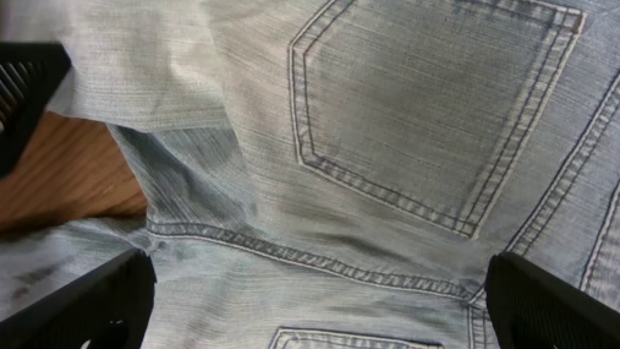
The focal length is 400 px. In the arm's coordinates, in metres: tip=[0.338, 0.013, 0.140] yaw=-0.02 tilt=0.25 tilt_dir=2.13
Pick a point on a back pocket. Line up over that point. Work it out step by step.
Back pocket: at (434, 92)
Where the gripper would land: (354, 133)
Gap right in the image ~ 0.046 m
Gap up in the image ~ 0.025 m
Image right, in the arm's axes = (cos(yaw), sin(yaw)) = (cos(-0.02), sin(-0.02)) = (1.000, -0.020)
Image up, in the arm's axes = (-sin(yaw), cos(yaw)) = (0.020, 1.000)
Move = gap right * image right + gap up * image up = 0.046 * (1.000, -0.020) + 0.025 * (0.020, 1.000) = (0.046, 0.024) m
Target = tip + move = (0.338, 0.013) + (0.046, 0.024) = (0.384, 0.037) m
Length of the move = sqrt(0.046**2 + 0.024**2) = 0.052 m
Lined up to begin with (within 0.02 m)? 0.052 >= 0.02, so no
